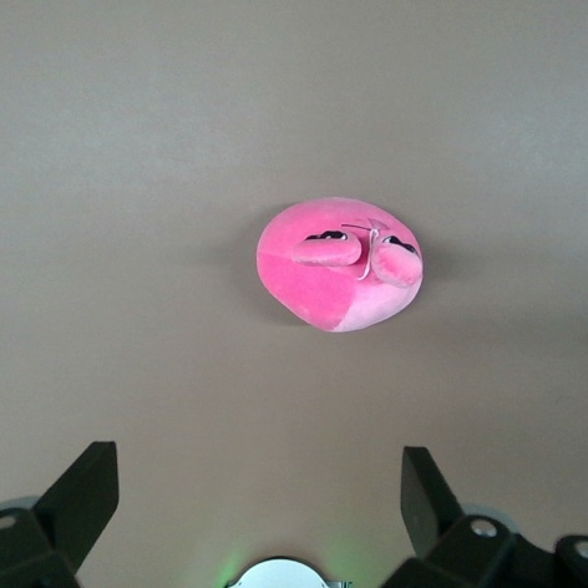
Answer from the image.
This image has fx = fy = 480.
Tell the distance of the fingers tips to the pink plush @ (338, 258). 29.0 centimetres
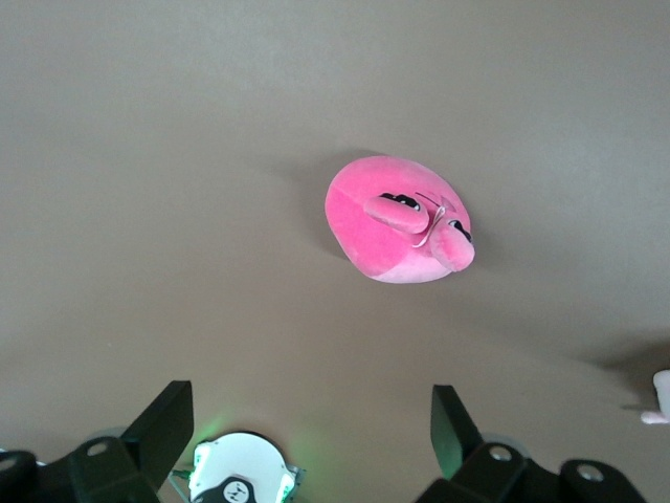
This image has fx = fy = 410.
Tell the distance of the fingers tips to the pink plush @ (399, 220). 25.0 centimetres
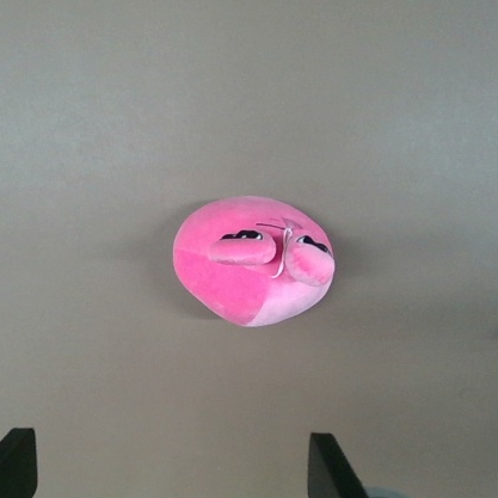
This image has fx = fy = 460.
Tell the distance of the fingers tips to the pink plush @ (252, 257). 28.1 centimetres
